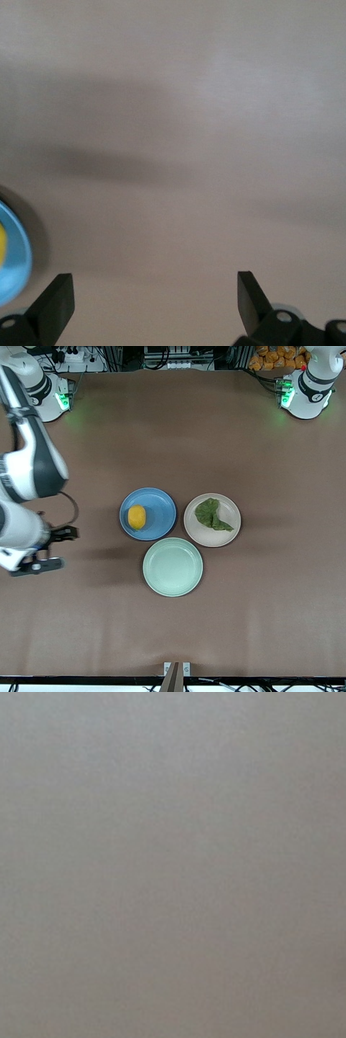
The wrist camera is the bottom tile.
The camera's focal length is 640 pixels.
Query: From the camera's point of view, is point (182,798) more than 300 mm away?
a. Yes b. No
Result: a
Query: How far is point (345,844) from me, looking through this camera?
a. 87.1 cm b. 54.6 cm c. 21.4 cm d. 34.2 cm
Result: b
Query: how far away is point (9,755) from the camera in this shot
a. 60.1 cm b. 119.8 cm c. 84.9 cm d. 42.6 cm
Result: a
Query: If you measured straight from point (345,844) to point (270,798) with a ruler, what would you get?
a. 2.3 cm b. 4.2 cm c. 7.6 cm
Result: c
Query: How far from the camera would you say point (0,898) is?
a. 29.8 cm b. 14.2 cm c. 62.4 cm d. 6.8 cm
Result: c
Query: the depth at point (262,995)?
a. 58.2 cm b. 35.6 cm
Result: a
